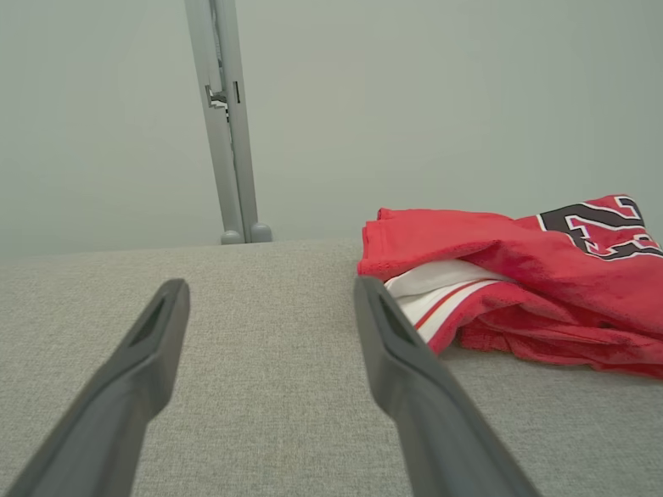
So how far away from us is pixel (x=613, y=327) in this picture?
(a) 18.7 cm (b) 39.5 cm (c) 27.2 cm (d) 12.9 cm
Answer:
(c)
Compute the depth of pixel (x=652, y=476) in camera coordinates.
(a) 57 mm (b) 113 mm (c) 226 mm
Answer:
(c)
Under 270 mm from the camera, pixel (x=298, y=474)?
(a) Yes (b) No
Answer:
(a)
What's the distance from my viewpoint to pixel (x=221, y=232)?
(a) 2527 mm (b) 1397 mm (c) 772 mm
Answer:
(c)
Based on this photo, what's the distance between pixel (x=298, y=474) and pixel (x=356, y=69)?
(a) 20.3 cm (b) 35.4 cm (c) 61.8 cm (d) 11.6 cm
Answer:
(c)
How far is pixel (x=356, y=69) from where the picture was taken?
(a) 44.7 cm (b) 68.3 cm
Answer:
(b)
